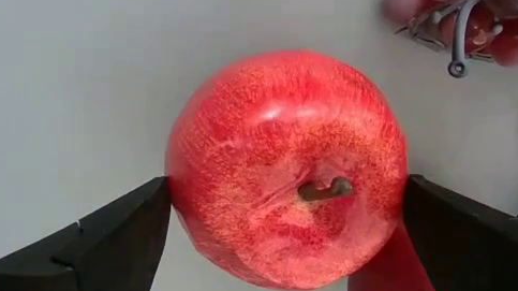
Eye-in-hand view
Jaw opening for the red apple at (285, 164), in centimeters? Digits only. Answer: 6.5
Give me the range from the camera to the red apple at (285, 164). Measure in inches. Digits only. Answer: 3.5
